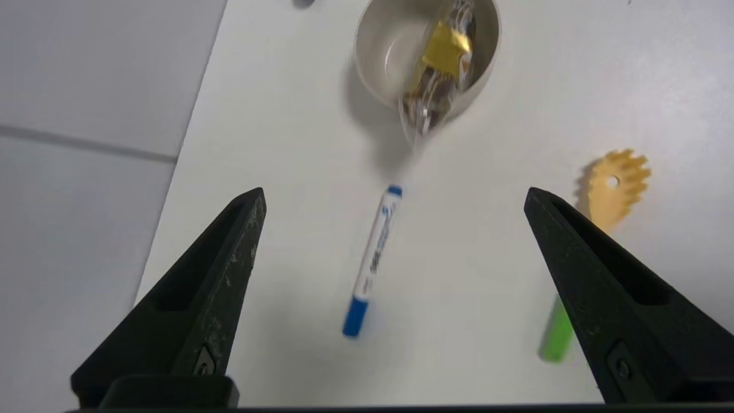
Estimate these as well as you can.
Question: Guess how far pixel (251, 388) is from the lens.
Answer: That's 39.6 centimeters.

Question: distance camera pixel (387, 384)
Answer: The depth is 34.7 centimeters.

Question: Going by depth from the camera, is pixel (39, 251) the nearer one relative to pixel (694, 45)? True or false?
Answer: false

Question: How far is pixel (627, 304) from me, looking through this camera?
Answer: About 7.3 centimeters.

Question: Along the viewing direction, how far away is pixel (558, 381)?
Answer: Its depth is about 30.1 centimeters.

